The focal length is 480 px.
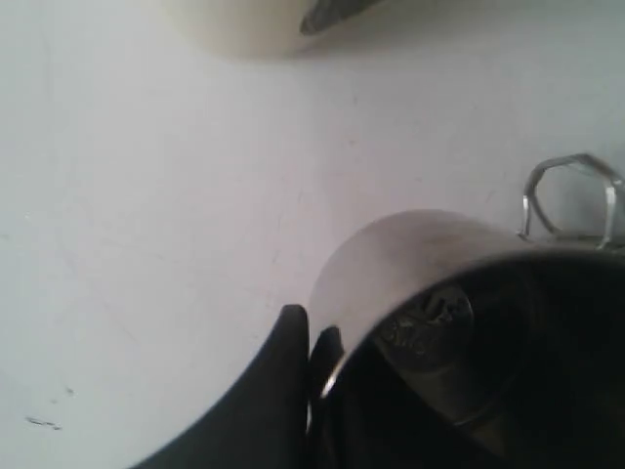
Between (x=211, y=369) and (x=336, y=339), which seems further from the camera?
(x=211, y=369)

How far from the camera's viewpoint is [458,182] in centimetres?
24.1

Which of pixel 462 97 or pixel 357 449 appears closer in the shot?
pixel 357 449

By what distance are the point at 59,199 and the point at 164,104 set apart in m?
0.061

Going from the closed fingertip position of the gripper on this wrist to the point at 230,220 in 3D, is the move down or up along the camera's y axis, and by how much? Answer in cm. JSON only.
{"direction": "up", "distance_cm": 2.8}

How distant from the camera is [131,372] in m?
0.212

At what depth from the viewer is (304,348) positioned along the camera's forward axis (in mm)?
94

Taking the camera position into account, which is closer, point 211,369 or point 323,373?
point 323,373

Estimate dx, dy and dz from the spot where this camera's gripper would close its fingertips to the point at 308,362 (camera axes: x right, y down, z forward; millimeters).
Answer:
(-2, -4, -29)

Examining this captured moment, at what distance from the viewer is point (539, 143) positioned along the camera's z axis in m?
0.249

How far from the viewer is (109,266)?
21.2 cm

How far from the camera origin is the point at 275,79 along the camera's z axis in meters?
0.226

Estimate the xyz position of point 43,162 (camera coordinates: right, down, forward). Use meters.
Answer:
(-0.115, -0.021, 0.208)

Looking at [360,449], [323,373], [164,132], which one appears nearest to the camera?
[360,449]

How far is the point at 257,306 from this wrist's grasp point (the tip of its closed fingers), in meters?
0.106

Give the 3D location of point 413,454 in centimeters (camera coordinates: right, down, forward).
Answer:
(1.3, 3.0, 6.1)

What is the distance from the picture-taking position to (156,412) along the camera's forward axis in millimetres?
213

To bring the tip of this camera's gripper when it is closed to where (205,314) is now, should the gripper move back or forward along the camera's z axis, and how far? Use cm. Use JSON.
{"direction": "forward", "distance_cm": 9.9}

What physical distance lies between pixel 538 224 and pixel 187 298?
178 mm

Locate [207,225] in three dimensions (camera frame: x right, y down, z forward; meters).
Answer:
(-0.047, 0.006, 0.220)

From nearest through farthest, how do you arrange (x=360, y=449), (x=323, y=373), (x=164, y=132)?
(x=360, y=449) < (x=323, y=373) < (x=164, y=132)

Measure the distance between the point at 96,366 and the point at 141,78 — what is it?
127 mm

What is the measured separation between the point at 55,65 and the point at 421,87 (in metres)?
0.168

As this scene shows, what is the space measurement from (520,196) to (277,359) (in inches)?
7.75

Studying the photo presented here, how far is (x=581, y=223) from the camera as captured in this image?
25.1cm

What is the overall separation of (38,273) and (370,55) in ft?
0.590

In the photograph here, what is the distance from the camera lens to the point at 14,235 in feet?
0.675
